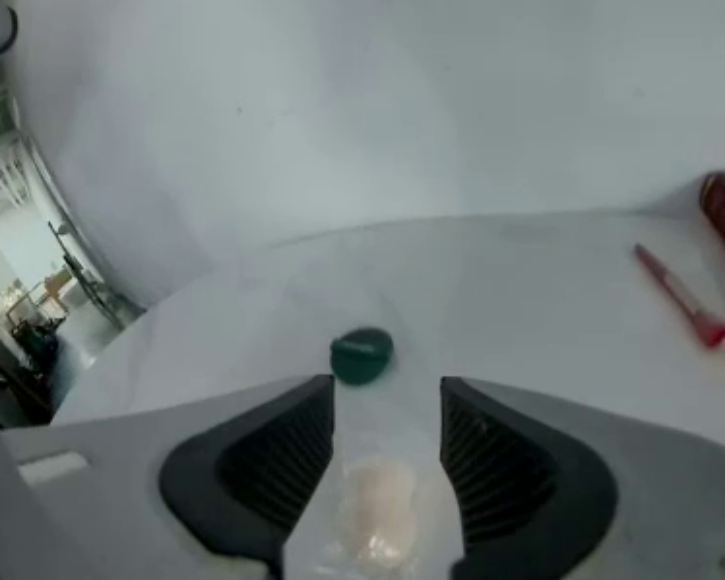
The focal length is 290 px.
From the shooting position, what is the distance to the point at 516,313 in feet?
0.719

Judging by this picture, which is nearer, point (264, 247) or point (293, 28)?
point (293, 28)

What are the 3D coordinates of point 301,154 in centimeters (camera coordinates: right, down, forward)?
(-9.0, -19.1, 38.6)

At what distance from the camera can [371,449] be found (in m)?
0.192

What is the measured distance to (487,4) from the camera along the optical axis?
0.547ft

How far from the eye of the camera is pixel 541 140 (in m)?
0.233

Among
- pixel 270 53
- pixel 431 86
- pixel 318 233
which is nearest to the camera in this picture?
pixel 431 86

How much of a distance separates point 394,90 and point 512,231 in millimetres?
201

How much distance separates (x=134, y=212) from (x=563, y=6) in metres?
1.267

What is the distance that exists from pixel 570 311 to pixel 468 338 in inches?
3.30

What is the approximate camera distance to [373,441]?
19.5 centimetres

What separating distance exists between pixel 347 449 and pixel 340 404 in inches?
1.43

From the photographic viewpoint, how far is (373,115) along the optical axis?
0.297 m

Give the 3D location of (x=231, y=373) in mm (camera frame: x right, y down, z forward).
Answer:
(-134, 88, 294)

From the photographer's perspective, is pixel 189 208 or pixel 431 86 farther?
pixel 189 208

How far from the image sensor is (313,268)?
1.253ft

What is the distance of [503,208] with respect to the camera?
12.07 inches
